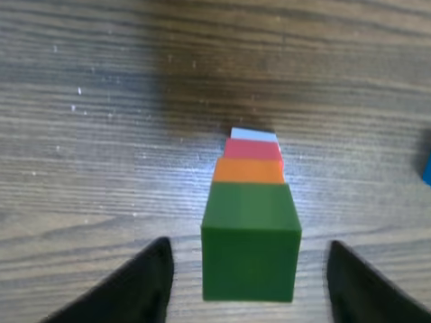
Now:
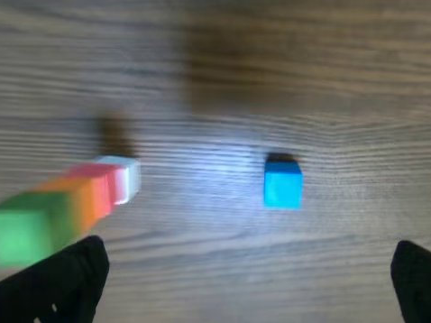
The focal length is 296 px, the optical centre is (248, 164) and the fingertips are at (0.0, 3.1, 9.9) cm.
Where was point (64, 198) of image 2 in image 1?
[288, 194]
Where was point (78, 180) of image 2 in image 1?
[263, 165]
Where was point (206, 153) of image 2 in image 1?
[361, 130]
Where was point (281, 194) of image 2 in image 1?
out of view
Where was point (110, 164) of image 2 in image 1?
[268, 142]
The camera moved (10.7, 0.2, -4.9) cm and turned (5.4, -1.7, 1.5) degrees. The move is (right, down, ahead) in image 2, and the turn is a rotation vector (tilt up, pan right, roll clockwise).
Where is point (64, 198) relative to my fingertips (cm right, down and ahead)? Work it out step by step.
Match in image 1: (288, 194)
Lens distortion: small
Corrected for the turn = (288, 194) rotated by (-5.4, 1.7, -1.5) degrees = (299, 222)
Shift in x = 299 - 64 = 235 px
Pixels from centre = 299 - 248 = 51 px
Depth = (focal length × move right - pixels from centre × move ahead) / shift = (296 × 10.7 - 51 × (-4.9)) / 235 = (3167.2 - (-249.9)) / 235 = 3417.1 / 235 = 14.5 cm
Right of the camera = (x - centre x) × depth / focal length = (64 - 248) × 14.5 / 296 = -9.0 cm
Down from the camera = (y - centre y) × depth / focal length = (198 - 164) × 14.5 / 296 = 1.7 cm
From the fingertips = (right, down, depth) - fingertips = (-9.0, 1.7, 14.5) - (0.0, 3.1, 9.9) = (-9.0, -1.4, 4.6) cm
Would closing now pinch that exact spot? no
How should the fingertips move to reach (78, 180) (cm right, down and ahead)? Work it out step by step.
Match in image 1: (263, 165)
Lens distortion: small
Corrected for the turn = (263, 165) rotated by (-5.4, 1.7, -1.5) degrees = (272, 193)
Shift in x = 272 - 78 = 194 px
Pixels from centre = 272 - 248 = 24 px
Depth = (focal length × move right - pixels from centre × move ahead) / shift = (296 × 10.7 - 24 × (-4.9)) / 194 = (3167.2 - (-117.6)) / 194 = 3284.8 / 194 = 16.9 cm
Right of the camera = (x - centre x) × depth / focal length = (78 - 248) × 16.9 / 296 = -9.7 cm
Down from the camera = (y - centre y) × depth / focal length = (180 - 164) × 16.9 / 296 = 0.9 cm
From the fingertips = (right, down, depth) - fingertips = (-9.7, 0.9, 16.9) - (0.0, 3.1, 9.9) = (-9.7, -2.2, 7.0) cm
Would closing now pinch that exact spot? no
